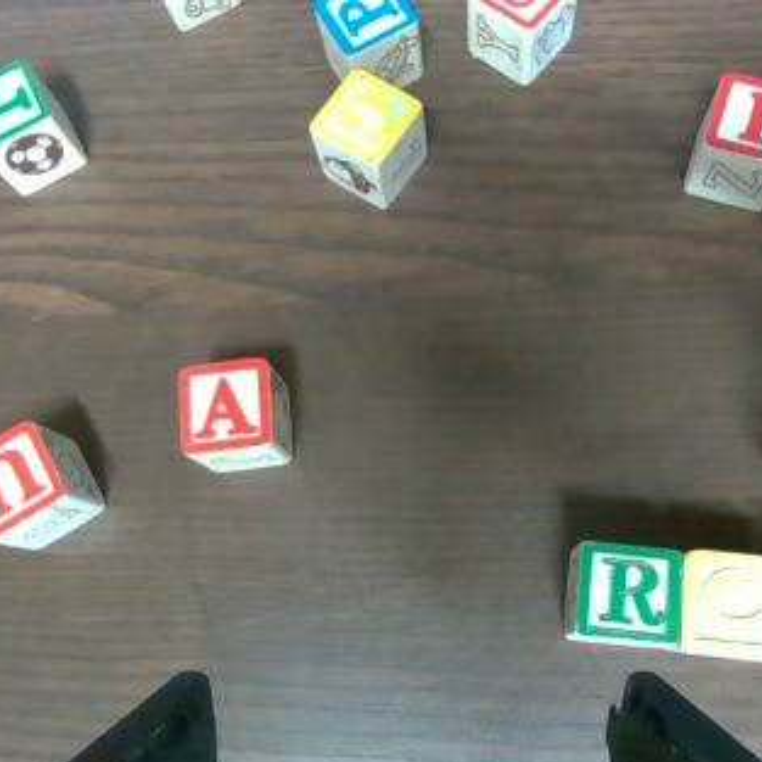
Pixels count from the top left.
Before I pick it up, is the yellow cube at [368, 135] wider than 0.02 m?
yes
